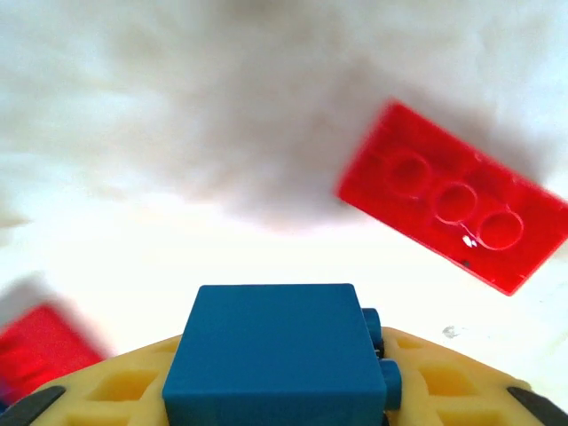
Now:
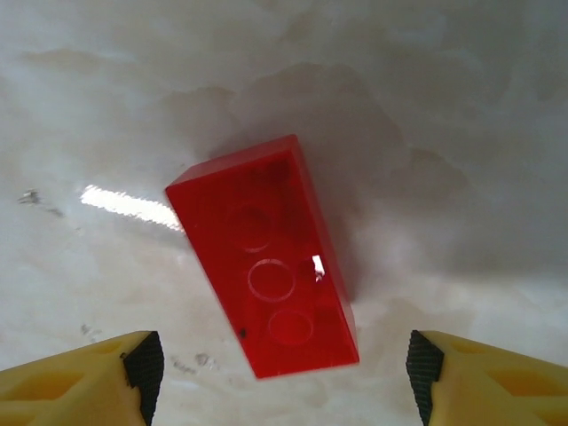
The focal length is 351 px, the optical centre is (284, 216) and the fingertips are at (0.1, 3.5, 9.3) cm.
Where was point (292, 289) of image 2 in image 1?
[476, 197]
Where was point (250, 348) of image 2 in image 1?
[480, 271]
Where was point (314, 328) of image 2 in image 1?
[521, 218]
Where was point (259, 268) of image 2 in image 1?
[437, 201]
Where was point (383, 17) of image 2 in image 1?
out of view
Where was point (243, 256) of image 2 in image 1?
[419, 202]
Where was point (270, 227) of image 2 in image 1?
[424, 165]
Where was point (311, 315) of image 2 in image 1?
[509, 208]
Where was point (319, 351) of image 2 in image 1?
[543, 233]
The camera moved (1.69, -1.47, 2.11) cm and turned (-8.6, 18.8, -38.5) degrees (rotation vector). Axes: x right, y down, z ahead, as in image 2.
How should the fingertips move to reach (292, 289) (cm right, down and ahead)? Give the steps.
Match in image 1: (476, 197)
Lens distortion: small
Corrected for the turn = (476, 197) rotated by (8.6, -18.8, 38.5) degrees = (342, 228)
Parallax in y = 228 - 289 = -61 px
Pixels from centre = 228 - 216 = 12 px
Depth = (focal length · move down - pixels from centre · move ahead) / parallax = (351 · (-1.47) - 12 · 2.11) / (-61) = (-515.97 - 25.32) / (-61) = -541.29 / (-61) = 8.9 cm
Right of the camera = (x - centre x) · depth / focal length = (292 - 284) · 8.9 / 351 = 0.2 cm
Down from the camera = (y - centre y) · depth / focal length = (289 - 216) · 8.9 / 351 = 1.9 cm
Offset = (right, down, depth) - fingertips = (0.2, 1.9, 8.9) - (0.1, 3.5, 9.3) = (0.1, -1.6, -0.4) cm
Between the fingers? maybe
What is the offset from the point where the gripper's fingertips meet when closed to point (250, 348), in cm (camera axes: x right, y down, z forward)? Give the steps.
Match in image 1: (480, 271)
Lens distortion: small
Corrected for the turn = (480, 271) rotated by (8.6, -18.8, 38.5) degrees = (303, 280)
Parallax in y = 280 - 348 = -68 px
Pixels from centre = 280 - 216 = 64 px
Depth = (focal length · move down - pixels from centre · move ahead) / parallax = (351 · (-1.47) - 64 · 2.11) / (-68) = (-515.97 - 135.04) / (-68) = -651.01 / (-68) = 9.6 cm
Right of the camera = (x - centre x) · depth / focal length = (250 - 284) · 9.6 / 351 = -0.9 cm
Down from the camera = (y - centre y) · depth / focal length = (348 - 216) · 9.6 / 351 = 3.6 cm
Offset = (right, down, depth) - fingertips = (-0.9, 3.6, 9.6) - (0.1, 3.5, 9.3) = (-1.0, 0.1, 0.3) cm
Between the fingers? yes
